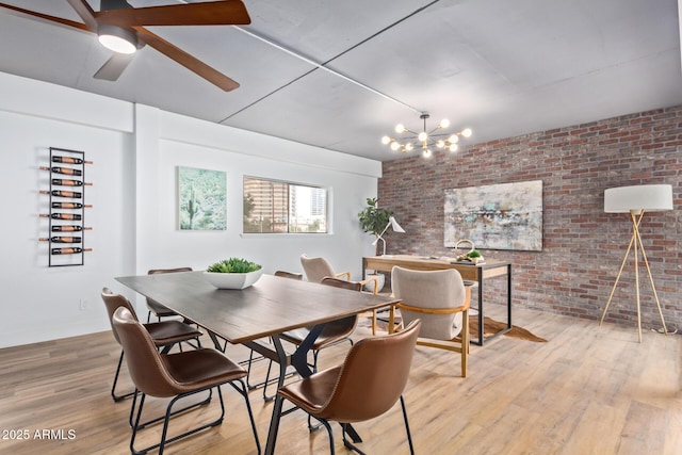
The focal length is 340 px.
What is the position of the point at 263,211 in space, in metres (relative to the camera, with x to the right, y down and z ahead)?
(-1.21, -0.25, 5.32)

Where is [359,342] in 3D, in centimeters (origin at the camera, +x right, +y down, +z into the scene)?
(7, 40, 119)

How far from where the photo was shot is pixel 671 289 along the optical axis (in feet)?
12.8

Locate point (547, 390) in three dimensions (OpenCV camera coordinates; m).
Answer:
(1.51, 1.19, 2.49)

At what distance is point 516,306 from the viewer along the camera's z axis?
5059 millimetres

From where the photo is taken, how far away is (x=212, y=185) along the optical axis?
4.65 metres

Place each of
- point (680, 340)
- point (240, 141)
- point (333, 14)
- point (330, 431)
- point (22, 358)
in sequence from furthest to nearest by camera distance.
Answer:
point (240, 141), point (680, 340), point (22, 358), point (333, 14), point (330, 431)

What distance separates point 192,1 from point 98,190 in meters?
2.64

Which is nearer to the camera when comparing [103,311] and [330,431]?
[330,431]

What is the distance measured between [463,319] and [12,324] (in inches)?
168

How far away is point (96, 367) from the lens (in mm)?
2857

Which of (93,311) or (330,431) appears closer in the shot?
(330,431)

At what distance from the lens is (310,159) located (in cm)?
575

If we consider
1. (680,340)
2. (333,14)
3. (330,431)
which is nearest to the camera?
(330,431)

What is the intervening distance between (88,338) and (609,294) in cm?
608

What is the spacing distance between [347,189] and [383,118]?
2.32m

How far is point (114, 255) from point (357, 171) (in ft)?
13.6

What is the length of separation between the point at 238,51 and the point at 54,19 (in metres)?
1.20

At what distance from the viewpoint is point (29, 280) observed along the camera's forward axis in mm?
3398

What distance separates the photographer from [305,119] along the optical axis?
14.4 ft

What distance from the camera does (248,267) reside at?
2240mm

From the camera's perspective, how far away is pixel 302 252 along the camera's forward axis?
226 inches

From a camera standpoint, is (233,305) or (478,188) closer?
(233,305)
